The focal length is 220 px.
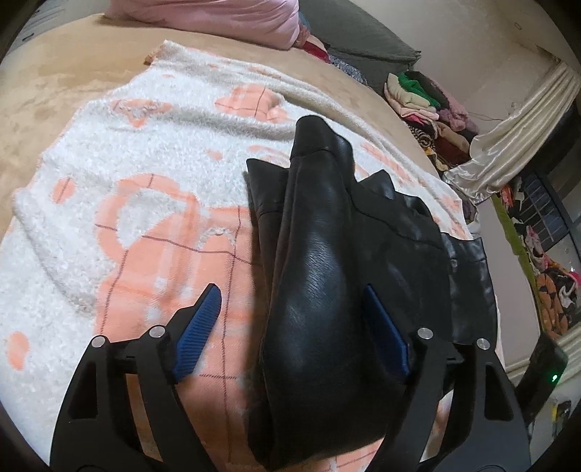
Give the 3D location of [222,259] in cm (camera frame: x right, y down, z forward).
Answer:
(-4.5, 1.9, 14.5)

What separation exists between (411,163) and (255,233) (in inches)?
26.14

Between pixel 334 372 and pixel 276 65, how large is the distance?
0.698 meters

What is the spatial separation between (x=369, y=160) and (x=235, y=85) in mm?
273

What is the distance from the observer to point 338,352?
0.293 ft

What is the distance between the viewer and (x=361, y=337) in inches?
3.83

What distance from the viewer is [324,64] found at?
1028 mm

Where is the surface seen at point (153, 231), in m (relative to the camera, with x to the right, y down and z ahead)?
(-0.090, 0.000, 0.127)

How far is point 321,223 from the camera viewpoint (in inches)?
4.30

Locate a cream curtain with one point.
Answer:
(508,145)

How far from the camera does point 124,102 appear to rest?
0.499ft

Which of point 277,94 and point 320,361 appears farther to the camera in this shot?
point 277,94

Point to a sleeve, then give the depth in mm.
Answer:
[320,254], 102 mm

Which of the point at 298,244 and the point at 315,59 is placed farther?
the point at 315,59

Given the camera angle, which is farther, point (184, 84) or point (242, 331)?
point (184, 84)

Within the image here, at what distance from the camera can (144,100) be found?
0.164m

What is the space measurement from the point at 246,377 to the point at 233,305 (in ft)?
0.150

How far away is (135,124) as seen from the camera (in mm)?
159

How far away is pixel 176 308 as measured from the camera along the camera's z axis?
11.1cm
